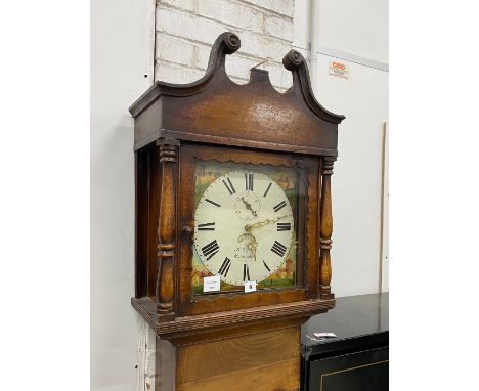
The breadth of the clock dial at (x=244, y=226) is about 0.31 m.
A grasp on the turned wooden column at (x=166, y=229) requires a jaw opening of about 0.04 m.
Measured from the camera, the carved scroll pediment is 1.47 m away.
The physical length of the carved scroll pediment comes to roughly 0.54 m.
